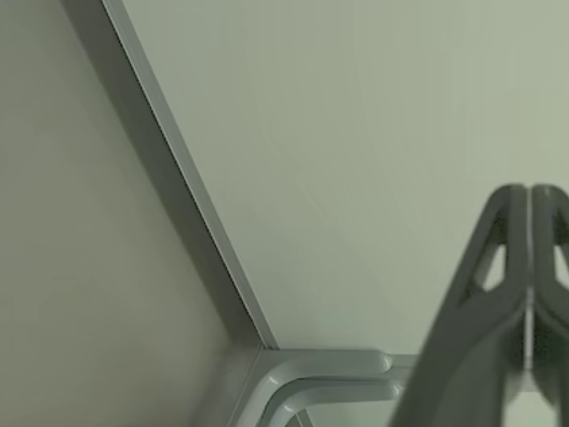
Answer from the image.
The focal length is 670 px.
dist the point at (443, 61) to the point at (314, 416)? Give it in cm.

About 61.4 centimeters

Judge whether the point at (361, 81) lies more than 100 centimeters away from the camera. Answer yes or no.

No

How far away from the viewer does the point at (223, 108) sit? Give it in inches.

About 28.3 inches

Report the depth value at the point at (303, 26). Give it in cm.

About 62.5 centimeters

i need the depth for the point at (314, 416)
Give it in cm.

About 101.4 centimeters

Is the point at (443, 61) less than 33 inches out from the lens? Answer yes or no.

Yes

